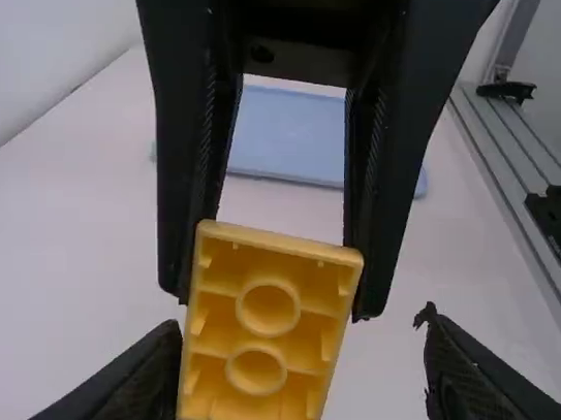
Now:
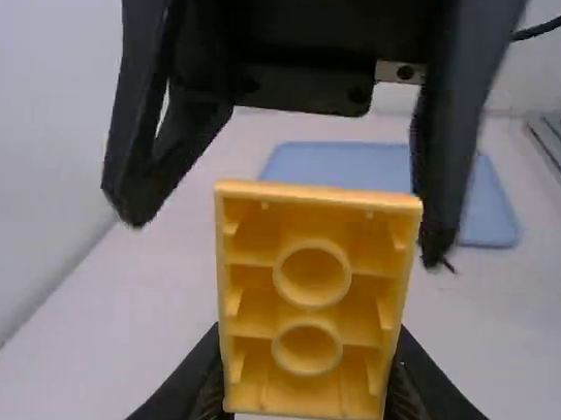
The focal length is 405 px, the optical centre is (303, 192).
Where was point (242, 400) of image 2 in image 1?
moved
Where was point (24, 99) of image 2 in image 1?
out of view
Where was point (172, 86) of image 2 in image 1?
moved
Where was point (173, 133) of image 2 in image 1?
moved
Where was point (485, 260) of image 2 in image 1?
hidden
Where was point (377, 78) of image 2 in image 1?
moved
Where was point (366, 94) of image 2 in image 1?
moved
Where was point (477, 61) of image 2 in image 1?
moved
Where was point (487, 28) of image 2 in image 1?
moved
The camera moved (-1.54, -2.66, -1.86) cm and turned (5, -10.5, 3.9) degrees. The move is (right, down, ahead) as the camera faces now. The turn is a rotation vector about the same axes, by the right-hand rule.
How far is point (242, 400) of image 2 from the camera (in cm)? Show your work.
Match in image 1: it moved, so can't triangulate
Depth ~ 7.8 cm
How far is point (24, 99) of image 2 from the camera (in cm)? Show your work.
Match in image 1: out of view, so can't triangulate
Depth ~ 45.1 cm
